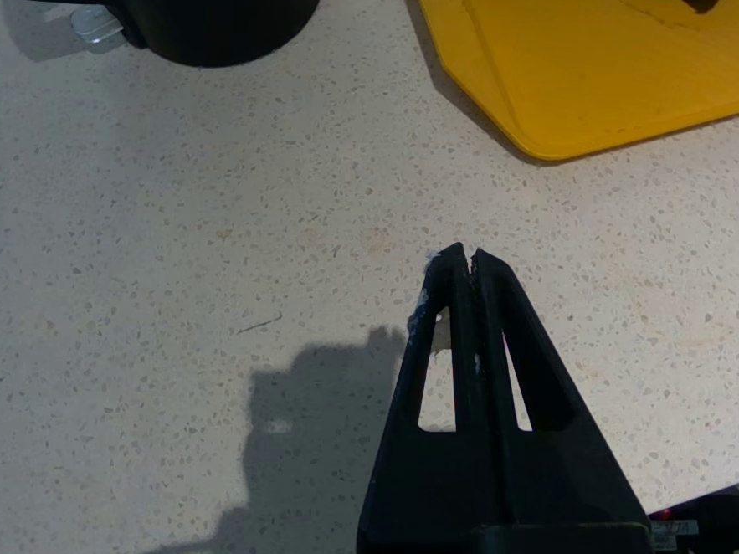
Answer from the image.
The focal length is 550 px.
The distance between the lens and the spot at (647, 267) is 29.9 cm.
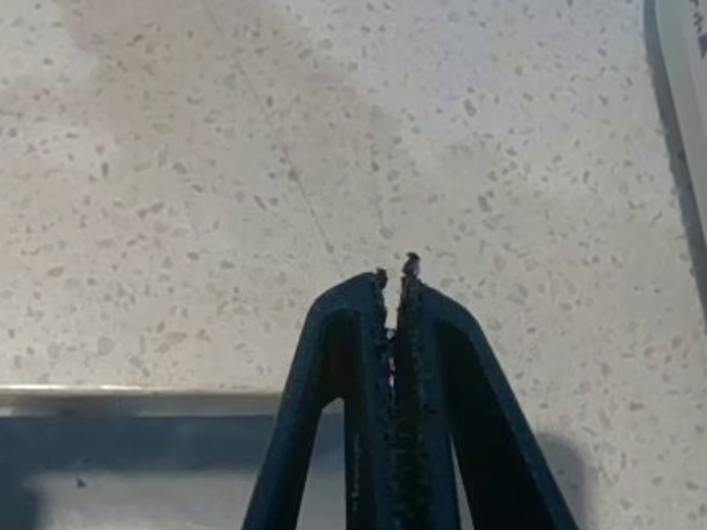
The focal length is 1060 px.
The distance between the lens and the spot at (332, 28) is 33.5 cm.
